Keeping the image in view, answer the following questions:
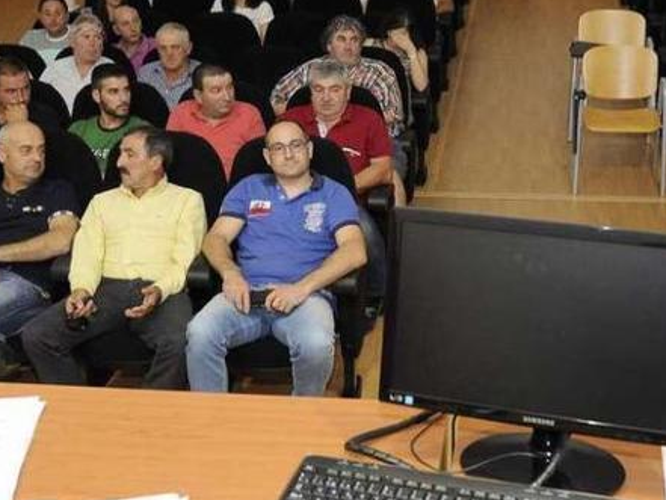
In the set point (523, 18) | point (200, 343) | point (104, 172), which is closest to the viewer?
point (200, 343)

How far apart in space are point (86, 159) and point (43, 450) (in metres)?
2.24

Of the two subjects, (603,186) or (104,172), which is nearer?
(104,172)

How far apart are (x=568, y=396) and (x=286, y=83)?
385cm

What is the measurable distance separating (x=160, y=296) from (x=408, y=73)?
9.30 feet

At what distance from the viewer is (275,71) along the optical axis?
5.91m

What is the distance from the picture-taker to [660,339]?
74.2 inches

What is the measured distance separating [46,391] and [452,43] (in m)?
6.52

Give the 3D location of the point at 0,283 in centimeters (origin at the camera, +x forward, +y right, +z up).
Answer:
(397, -115, -11)

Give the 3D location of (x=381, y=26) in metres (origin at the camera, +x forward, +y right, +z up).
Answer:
(6.61, 0.28, 1.30)

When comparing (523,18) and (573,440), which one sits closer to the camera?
(573,440)

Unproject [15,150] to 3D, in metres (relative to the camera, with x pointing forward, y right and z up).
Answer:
(4.06, -1.12, 0.35)

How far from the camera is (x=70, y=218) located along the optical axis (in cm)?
407

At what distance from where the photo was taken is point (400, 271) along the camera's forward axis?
2.00m

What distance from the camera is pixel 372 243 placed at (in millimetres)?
4091

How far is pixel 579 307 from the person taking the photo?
6.26ft

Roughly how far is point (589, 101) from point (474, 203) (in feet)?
3.99

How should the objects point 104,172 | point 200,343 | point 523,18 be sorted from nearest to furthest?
point 200,343 < point 104,172 < point 523,18

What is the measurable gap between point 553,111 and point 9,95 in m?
3.80

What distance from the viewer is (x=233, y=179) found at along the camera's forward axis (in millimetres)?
4148

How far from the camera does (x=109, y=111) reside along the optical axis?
4.86 metres

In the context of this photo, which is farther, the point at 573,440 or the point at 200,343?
the point at 200,343

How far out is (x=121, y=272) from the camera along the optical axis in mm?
3864
